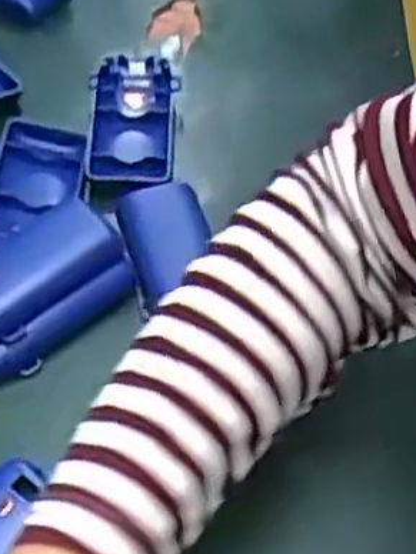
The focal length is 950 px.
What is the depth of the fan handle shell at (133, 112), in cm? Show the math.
Edge pixels: (133, 56), (133, 183)
Real span ≈ 7.1 cm
Span in pixels = 183 - 56 = 127 px
Distance from the camera = focal length × real span / span in pixels = 950 × 7.1 / 127 = 53.1 cm
